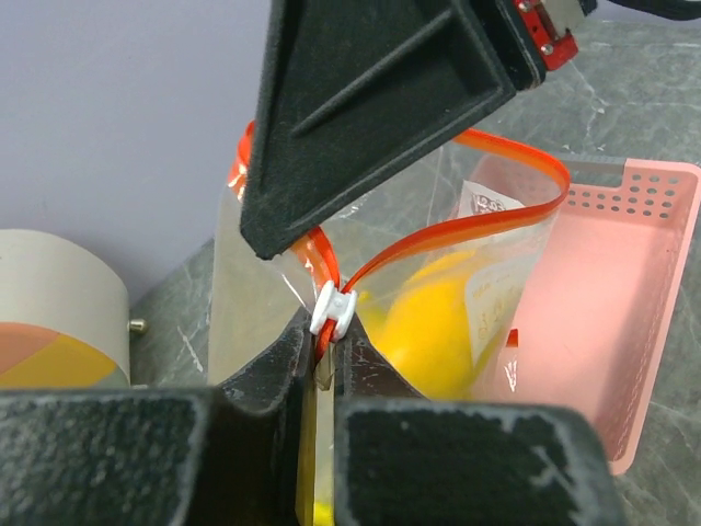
Question: Looking at this photo, what's the depth of the surface at [197, 223]?
(A) 2477 mm
(B) 1337 mm
(C) 722 mm
Answer: C

Question: What's the extra depth of the surface at [104, 273] beyond the surface at [332, 174]?
(A) 288 mm
(B) 466 mm
(C) 1220 mm
(D) 754 mm
Answer: B

Question: How far does the camera sit from the surface at [144, 385]?
(A) 425 mm
(B) 602 mm
Answer: B

Question: Please report the distance between the lens and the surface at [673, 136].
(A) 253 mm
(B) 2106 mm
(C) 513 mm
(D) 1039 mm
Answer: C

Question: Say the depth of the surface at [623, 408].
(A) 354 mm
(B) 605 mm
(C) 1032 mm
(D) 1762 mm
Answer: A

